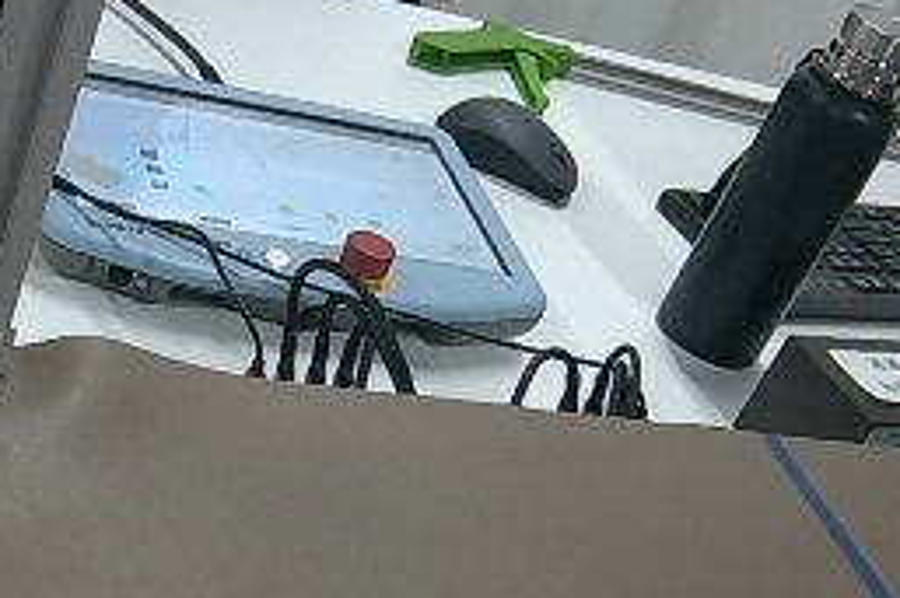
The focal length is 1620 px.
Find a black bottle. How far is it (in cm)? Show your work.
Position in the image: (831, 120)
Endpoints: (691, 352), (895, 18)
Size in the image = √((895 - 691)² + (352 - 18)²) = 391 px
True size ≈ 23.1 cm
Depth = focal length · true size / size in the image = 1620 · 23.1 / 391 = 95.7 cm
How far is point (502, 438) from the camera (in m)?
0.672
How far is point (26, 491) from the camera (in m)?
0.542
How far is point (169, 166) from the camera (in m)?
0.921
